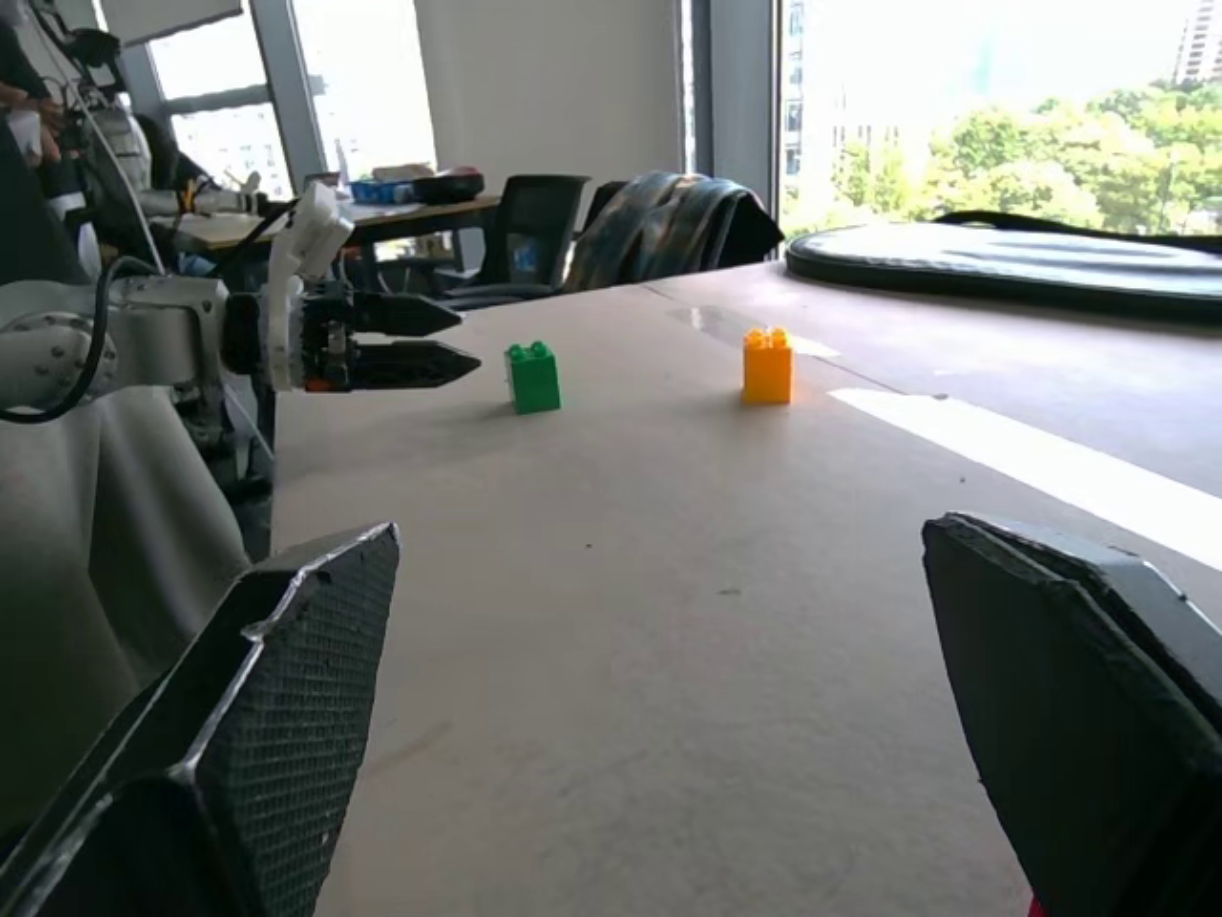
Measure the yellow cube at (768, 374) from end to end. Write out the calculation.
True size ≈ 4.7 cm
Edge pixels: (768, 329), (768, 402)
Size in pixels = 402 - 329 = 73 px
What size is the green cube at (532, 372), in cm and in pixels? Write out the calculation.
True size ≈ 4.3 cm
Edge pixels: (529, 346), (537, 411)
Size in pixels = √((537 - 529)² + (411 - 346)²) = 65 px
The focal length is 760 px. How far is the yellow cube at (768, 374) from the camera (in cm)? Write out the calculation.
Distance from the camera = focal length × true size / size in pixels = 760 × 4.7 / 73 = 48.9 cm
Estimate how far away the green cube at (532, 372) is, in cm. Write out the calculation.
Distance from the camera = focal length × true size / size in pixels = 760 × 4.3 / 65 = 50.3 cm
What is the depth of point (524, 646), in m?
0.280
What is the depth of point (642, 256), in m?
1.063
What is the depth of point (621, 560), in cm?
33.0
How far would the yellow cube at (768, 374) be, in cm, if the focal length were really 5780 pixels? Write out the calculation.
Distance from the camera = focal length × true size / size in pixels = 5780 × 4.7 / 73 = 372.1 cm
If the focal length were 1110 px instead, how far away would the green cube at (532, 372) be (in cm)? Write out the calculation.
Distance from the camera = focal length × true size / size in pixels = 1110 × 4.3 / 65 = 73.4 cm
